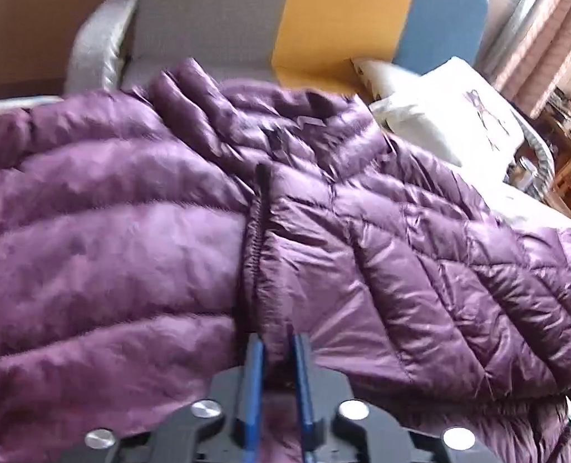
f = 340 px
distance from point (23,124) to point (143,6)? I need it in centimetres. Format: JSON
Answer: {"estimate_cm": 72}
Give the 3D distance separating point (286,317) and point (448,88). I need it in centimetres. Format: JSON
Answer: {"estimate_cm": 77}
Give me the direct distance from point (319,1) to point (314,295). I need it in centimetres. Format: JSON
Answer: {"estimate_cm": 90}
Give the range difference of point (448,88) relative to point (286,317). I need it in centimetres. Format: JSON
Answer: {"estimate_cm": 56}
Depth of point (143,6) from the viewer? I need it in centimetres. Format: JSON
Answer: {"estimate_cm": 65}
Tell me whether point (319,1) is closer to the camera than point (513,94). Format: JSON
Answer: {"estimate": true}
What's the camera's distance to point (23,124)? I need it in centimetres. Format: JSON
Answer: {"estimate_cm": 16}
